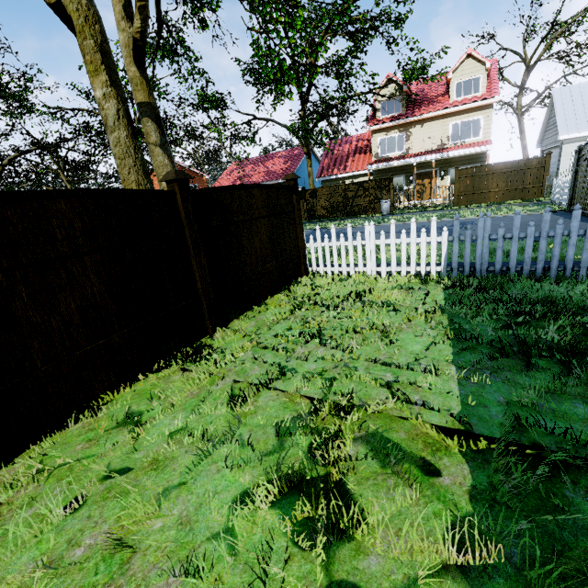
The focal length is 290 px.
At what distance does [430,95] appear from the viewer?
21.8 meters

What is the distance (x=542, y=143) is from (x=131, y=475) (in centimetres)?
3255

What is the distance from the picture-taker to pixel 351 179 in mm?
25938

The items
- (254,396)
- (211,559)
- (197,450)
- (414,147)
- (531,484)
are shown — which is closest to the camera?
(211,559)

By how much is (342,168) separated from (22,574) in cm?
2786

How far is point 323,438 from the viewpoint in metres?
2.21

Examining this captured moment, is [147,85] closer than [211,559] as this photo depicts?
No

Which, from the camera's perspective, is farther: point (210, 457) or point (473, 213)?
point (473, 213)

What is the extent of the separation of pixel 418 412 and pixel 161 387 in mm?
2551

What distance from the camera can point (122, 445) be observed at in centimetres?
235

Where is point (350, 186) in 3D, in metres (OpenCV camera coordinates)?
(4.13, -7.83, 21.50)

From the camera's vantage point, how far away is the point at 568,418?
2.07 meters

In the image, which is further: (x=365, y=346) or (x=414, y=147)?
(x=414, y=147)

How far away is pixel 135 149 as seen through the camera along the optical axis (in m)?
5.09

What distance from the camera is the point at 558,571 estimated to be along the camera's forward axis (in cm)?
121

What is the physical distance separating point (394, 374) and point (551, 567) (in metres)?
1.66

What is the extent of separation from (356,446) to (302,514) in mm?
606

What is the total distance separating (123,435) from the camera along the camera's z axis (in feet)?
8.28

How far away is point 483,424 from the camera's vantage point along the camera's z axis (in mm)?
2135

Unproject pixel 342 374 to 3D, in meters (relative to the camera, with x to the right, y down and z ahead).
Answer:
(0.48, 0.80, 2.93)

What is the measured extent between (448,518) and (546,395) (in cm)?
157

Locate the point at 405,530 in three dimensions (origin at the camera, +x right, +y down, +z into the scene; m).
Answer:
(0.55, 1.17, 1.46)

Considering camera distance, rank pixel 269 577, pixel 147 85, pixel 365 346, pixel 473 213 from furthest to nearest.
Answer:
1. pixel 473 213
2. pixel 147 85
3. pixel 365 346
4. pixel 269 577
